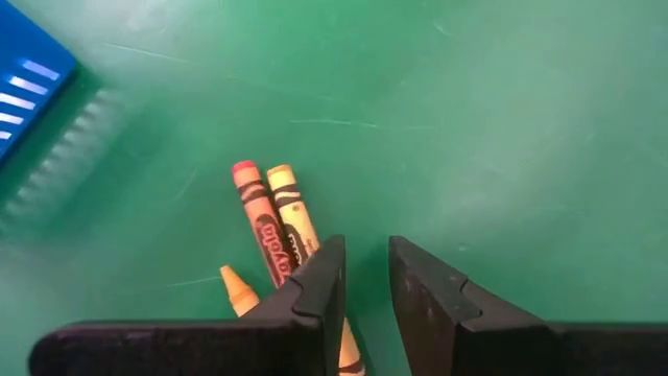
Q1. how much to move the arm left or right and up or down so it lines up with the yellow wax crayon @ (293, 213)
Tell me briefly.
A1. 1 inch left and 0 inches up, then it's aligned.

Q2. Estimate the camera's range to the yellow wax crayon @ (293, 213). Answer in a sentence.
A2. The depth is 4 inches.

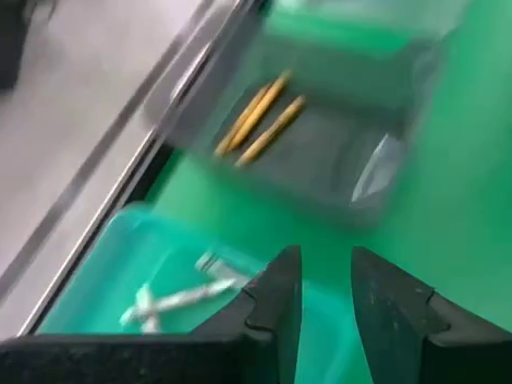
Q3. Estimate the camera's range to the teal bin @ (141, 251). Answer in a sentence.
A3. The depth is 11 inches.

